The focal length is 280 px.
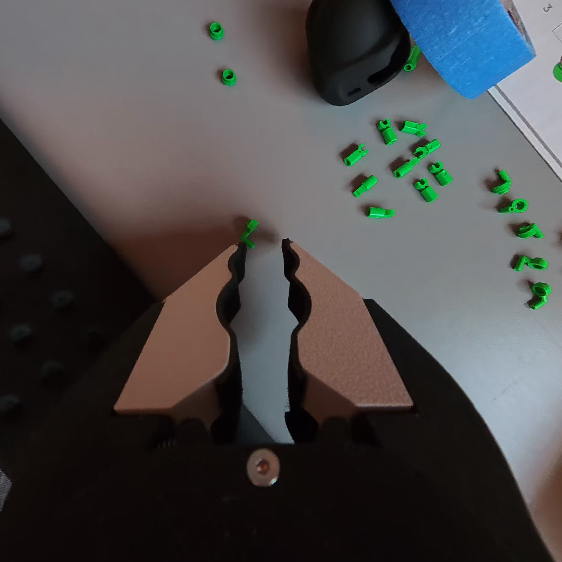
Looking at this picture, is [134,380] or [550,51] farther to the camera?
[550,51]

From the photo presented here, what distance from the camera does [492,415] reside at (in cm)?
17.3

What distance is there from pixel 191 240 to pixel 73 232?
0.183ft

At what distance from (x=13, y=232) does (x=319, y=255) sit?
0.151 m

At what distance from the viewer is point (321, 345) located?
8.1 centimetres

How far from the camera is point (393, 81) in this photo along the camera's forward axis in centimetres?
16.8

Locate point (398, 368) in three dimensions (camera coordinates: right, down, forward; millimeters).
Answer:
(30, 22, 75)

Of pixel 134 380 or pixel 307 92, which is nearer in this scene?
pixel 134 380

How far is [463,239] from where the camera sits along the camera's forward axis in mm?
172

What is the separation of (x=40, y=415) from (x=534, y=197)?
290 millimetres

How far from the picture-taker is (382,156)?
167mm

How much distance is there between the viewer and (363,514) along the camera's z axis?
4.7 centimetres

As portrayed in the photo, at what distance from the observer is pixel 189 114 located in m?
0.154

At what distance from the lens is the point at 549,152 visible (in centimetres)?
17.8

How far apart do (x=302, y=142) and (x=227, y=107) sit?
4.7cm

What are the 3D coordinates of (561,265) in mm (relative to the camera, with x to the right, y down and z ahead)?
(169, -10, 179)

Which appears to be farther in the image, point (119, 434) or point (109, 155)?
point (109, 155)
